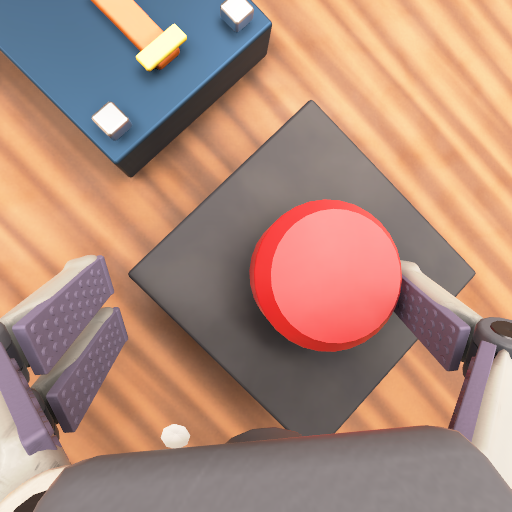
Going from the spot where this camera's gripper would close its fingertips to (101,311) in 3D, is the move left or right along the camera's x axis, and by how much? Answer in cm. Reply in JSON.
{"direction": "left", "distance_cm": 6.5}

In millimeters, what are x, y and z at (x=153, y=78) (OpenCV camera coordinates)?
(-55, -95, 154)

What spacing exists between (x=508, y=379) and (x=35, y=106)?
251 mm

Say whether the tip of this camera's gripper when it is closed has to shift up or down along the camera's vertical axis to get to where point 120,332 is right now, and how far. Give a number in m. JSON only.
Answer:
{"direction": "down", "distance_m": 0.020}

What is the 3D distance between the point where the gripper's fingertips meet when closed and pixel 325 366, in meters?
0.050

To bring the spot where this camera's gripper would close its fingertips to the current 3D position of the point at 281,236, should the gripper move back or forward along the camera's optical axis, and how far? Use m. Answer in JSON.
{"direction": "back", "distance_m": 0.028}

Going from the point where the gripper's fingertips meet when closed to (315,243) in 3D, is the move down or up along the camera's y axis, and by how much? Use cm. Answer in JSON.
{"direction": "up", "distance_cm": 1.9}

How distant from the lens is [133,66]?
153 millimetres

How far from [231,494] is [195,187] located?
176 millimetres

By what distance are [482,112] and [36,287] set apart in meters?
0.314

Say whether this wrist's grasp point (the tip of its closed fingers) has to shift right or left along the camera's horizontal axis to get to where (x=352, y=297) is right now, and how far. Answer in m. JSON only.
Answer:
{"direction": "right", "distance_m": 0.038}

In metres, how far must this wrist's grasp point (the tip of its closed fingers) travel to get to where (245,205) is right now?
0.038

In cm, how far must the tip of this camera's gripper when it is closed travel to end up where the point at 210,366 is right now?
7.4

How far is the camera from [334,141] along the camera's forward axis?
0.138 metres

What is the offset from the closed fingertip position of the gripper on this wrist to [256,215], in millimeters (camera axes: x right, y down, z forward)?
(3, -34, 1)

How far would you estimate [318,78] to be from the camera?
0.191m

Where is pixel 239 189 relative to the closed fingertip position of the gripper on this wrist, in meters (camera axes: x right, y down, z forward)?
(-0.005, -0.046, 0.000)

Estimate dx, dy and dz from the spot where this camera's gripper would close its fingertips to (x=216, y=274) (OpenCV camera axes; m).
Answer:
(-0.015, -0.007, -0.002)

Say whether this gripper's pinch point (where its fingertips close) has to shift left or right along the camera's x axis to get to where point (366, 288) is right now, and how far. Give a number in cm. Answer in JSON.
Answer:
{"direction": "right", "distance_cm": 4.3}

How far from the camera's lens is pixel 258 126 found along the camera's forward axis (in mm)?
185
